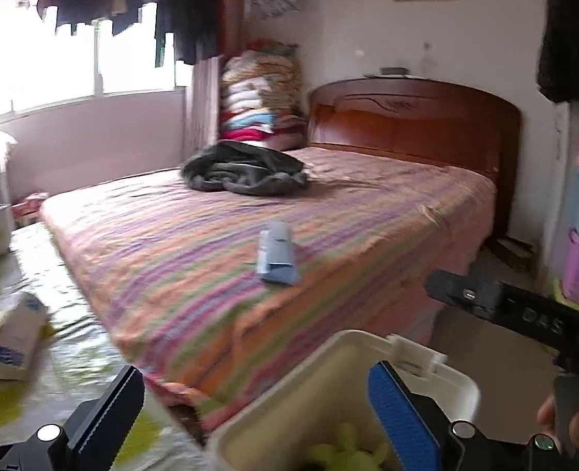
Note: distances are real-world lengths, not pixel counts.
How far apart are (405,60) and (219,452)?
2468 millimetres

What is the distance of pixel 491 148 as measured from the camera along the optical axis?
165.2 cm

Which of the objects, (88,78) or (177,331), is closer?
(177,331)

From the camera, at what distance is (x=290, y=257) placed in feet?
1.44

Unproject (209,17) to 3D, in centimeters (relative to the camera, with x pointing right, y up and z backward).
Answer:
(-58.0, 182.0, -210.3)

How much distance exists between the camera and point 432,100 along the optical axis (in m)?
1.87

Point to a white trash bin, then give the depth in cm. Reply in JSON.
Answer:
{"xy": [297, 410], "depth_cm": 26.1}

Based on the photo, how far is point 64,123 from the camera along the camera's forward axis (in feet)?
6.54

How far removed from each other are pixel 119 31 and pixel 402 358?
2.64m

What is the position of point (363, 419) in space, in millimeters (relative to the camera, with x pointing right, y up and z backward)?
(93, -211, -321)

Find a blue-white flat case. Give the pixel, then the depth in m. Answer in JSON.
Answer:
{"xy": [276, 259], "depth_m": 0.429}

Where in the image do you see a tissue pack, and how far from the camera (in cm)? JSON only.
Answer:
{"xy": [10, 337], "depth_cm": 24.1}

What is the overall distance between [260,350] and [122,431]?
0.875ft

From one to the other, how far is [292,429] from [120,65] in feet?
9.85

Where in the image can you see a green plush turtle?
(346, 467)

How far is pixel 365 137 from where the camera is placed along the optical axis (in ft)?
7.36

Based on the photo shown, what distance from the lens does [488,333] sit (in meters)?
1.09

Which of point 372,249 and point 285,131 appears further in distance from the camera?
point 285,131

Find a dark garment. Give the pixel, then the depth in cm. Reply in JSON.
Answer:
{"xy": [246, 171], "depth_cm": 96.7}

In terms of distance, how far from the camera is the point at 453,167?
1.83 metres

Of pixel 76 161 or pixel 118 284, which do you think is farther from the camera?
pixel 76 161

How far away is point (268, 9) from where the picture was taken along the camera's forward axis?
91.23 inches
